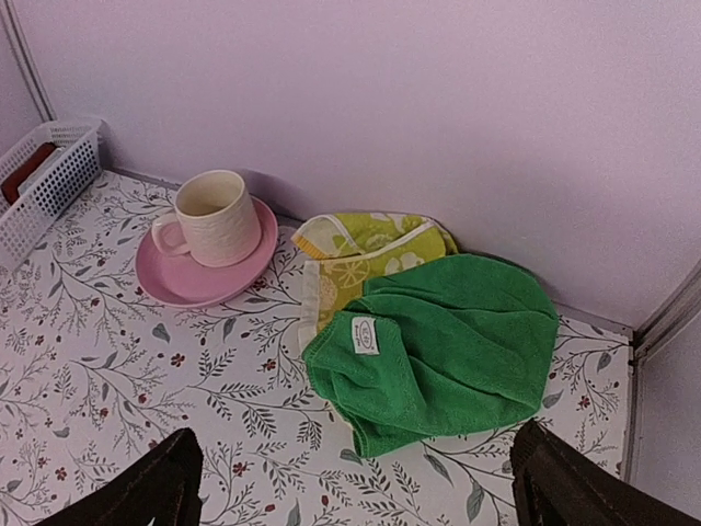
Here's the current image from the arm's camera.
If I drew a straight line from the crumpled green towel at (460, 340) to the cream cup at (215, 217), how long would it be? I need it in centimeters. 29 cm
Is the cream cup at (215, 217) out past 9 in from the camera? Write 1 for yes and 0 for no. 1
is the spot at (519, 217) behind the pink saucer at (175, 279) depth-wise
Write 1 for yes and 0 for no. 0
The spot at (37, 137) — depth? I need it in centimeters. 59 cm
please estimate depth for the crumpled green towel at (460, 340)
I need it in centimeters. 33 cm
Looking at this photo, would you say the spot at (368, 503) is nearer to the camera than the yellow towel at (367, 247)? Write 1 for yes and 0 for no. 1
